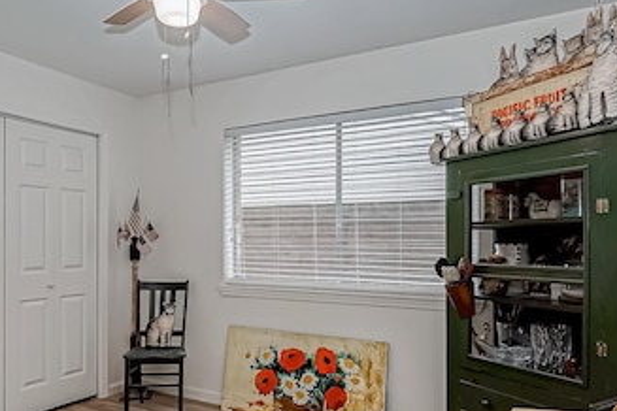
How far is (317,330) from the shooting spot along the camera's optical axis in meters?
3.68

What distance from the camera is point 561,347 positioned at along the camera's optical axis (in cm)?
248

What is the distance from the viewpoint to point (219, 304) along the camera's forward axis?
4.00 metres

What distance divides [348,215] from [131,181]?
72.9 inches

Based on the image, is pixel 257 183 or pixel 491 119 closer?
pixel 491 119

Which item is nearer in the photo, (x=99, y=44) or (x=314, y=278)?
(x=99, y=44)

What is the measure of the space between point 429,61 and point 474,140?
34.5 inches

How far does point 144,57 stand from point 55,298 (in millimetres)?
1837

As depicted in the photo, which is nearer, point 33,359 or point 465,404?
point 465,404

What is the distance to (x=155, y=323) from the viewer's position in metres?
3.85

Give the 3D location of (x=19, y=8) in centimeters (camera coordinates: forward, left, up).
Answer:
(260, 151, 103)

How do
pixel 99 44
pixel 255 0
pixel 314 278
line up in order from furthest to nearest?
pixel 314 278 > pixel 99 44 > pixel 255 0

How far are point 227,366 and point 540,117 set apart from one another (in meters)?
2.63

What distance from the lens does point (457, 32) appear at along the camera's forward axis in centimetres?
330

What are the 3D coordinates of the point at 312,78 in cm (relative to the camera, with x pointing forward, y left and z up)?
(374, 0, 88)

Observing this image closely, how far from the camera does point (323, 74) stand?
12.2ft

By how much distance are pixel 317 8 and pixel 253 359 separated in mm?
2373

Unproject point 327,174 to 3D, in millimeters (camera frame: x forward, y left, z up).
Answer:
(3741, -105, 216)

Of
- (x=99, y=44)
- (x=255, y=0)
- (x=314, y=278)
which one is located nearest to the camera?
(x=255, y=0)

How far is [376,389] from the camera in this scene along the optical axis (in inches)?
135

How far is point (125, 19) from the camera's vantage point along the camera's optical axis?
84.5 inches

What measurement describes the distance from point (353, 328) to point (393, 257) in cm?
54

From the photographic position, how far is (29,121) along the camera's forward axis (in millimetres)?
3467
